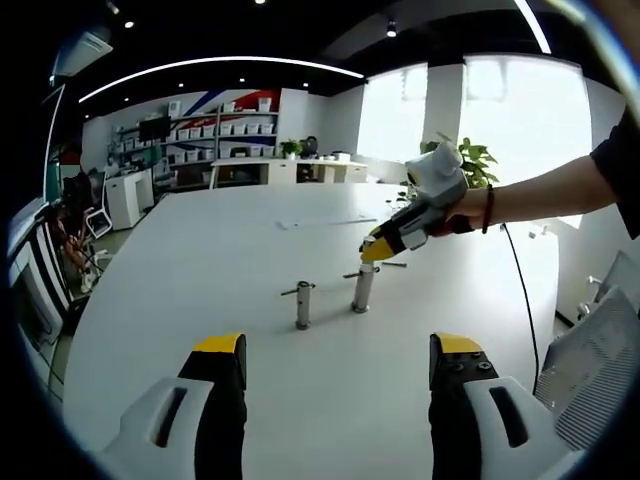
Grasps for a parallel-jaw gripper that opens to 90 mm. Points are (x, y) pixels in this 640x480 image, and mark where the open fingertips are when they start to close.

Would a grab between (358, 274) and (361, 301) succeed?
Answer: Yes

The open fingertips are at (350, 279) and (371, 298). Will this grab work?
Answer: Yes

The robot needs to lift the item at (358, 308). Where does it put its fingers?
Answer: [[349, 287], [380, 288]]

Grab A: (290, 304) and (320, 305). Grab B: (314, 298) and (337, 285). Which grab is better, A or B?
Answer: A

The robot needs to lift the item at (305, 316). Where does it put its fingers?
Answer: [[282, 302], [327, 311]]

